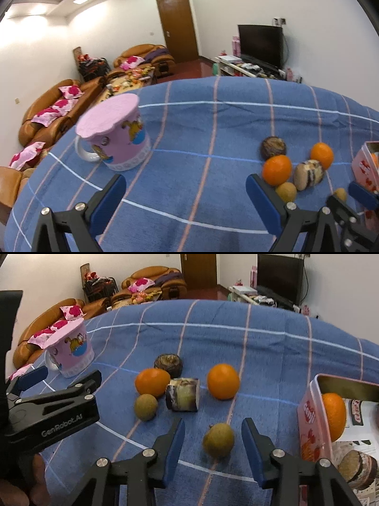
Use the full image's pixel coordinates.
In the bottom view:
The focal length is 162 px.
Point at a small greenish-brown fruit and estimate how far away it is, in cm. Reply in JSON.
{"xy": [218, 440], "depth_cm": 11.9}
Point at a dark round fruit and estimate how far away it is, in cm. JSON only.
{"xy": [168, 361], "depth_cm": 19.5}
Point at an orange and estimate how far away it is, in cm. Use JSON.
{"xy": [334, 416], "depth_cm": 10.5}
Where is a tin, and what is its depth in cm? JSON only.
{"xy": [313, 420], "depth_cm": 11.6}
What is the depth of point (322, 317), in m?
1.027
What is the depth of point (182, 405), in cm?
15.1
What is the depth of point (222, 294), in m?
3.273
